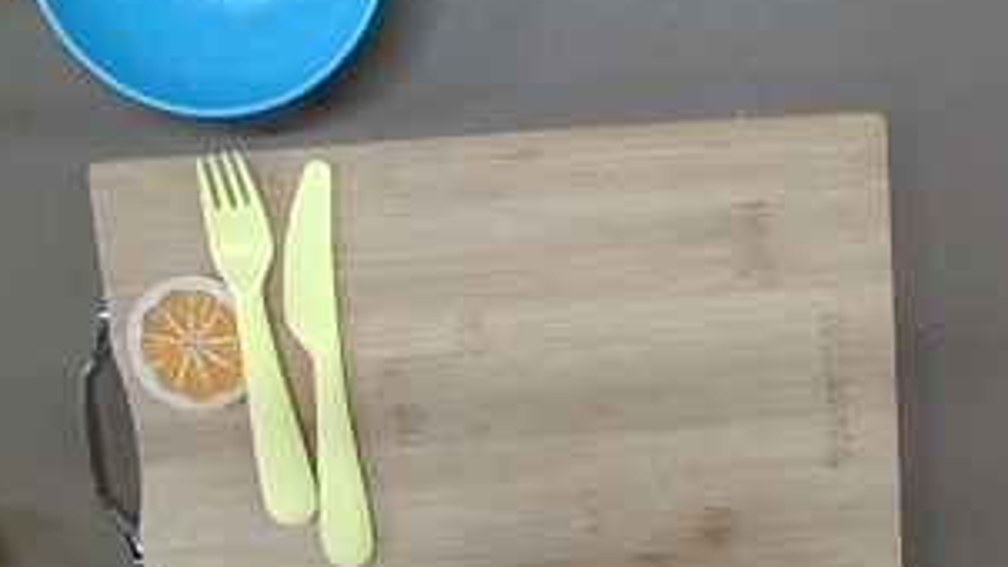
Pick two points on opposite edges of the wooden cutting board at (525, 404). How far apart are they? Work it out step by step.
Physical span ≈ 31.9 cm
Endpoints: (139, 430), (892, 381)
Span in the image = √((892 − 139)² + (430 − 381)²) = 755 px
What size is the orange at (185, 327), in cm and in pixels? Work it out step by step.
Physical span ≈ 5.6 cm
Endpoints: (185, 275), (185, 408)
Span in the image = 408 − 275 = 133 px
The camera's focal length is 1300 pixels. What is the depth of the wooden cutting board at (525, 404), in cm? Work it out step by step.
Distance = focal length × physical span / span in the image = 1300 × 31.9 / 755 = 54.9 cm
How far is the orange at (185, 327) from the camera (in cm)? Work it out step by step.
Distance = focal length × physical span / span in the image = 1300 × 5.6 / 133 = 54.7 cm
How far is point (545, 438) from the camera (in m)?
0.550
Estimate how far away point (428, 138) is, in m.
0.536
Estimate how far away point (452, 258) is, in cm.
53.6
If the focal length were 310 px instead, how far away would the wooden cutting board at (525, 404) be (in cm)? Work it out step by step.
Distance = focal length × physical span / span in the image = 310 × 31.9 / 755 = 13.1 cm
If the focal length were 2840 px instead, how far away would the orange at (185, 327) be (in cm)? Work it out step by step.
Distance = focal length × physical span / span in the image = 2840 × 5.6 / 133 = 119.6 cm
